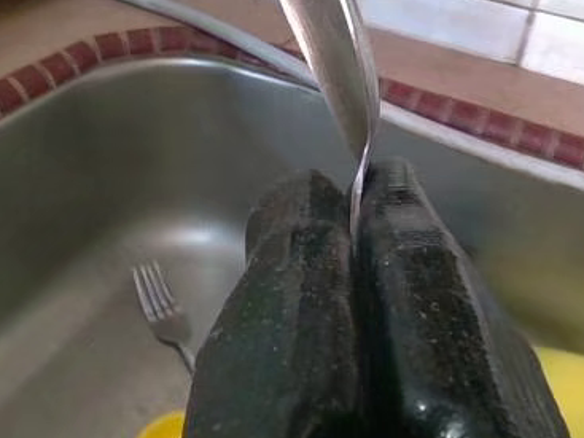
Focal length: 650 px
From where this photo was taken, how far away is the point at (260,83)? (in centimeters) It's 37.9 cm away.
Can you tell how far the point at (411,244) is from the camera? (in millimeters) I'd estimate 72 mm.
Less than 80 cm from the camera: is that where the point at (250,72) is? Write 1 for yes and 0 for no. 1
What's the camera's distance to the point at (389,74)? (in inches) Close to 14.7 in.
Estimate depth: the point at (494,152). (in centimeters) The depth is 32.5 cm.
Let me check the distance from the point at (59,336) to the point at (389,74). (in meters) That's roughly 0.254 m.
